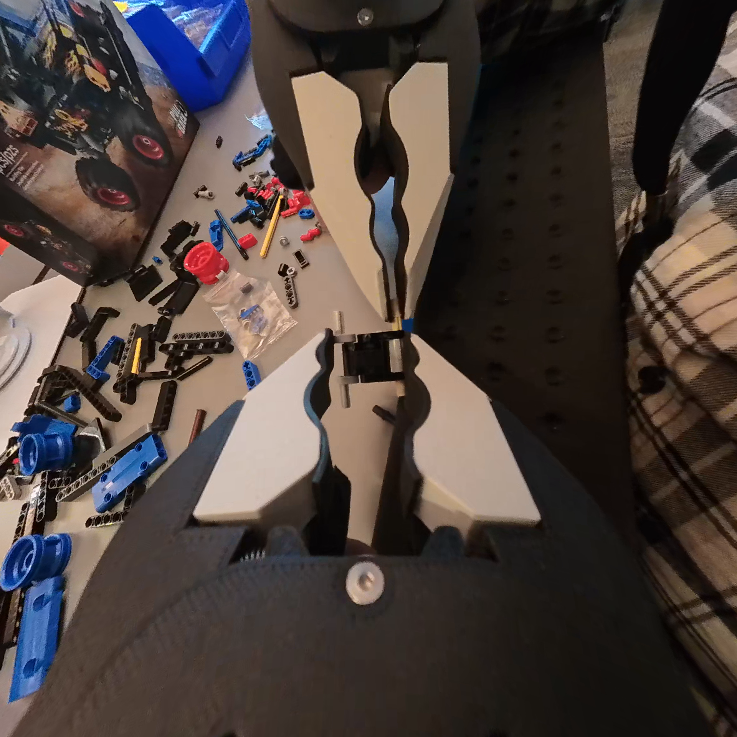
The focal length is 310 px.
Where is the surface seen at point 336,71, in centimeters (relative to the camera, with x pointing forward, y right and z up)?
(13.0, -1.4, 12.4)

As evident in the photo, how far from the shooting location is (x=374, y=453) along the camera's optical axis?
0.173m

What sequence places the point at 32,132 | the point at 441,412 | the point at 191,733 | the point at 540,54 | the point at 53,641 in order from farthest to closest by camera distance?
the point at 32,132
the point at 540,54
the point at 53,641
the point at 441,412
the point at 191,733

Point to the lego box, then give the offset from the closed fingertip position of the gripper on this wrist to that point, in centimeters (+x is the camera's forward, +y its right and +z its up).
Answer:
[79, 131], offset (13.6, -26.8, 20.5)

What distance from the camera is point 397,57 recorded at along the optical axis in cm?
12.6

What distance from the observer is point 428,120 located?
0.417 feet

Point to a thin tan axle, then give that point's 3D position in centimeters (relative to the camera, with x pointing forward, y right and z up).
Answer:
[395, 319], at (14.9, 1.3, 2.4)

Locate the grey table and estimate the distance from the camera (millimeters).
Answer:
(223, 383), 230 millimeters

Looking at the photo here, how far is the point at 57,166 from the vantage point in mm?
270

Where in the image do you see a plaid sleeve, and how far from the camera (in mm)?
[686, 359], 101 mm

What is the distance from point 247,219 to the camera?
0.991 feet

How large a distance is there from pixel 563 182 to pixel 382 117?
0.116 metres

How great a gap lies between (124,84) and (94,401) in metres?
0.340

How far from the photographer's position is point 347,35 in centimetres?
12.0

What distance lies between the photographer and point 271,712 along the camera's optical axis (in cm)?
3.8

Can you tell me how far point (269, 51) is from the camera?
0.395ft

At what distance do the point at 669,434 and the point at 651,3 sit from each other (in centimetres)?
153.0

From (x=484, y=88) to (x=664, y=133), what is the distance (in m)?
0.170

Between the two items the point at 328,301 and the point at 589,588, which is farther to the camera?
the point at 328,301

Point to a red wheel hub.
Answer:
(205, 263)

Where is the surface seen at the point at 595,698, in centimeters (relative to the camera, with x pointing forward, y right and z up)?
(3.9, 2.8, -4.1)

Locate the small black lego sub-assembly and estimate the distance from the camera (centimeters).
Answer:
(369, 357), 14.8 centimeters

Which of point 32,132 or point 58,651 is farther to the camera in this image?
point 32,132
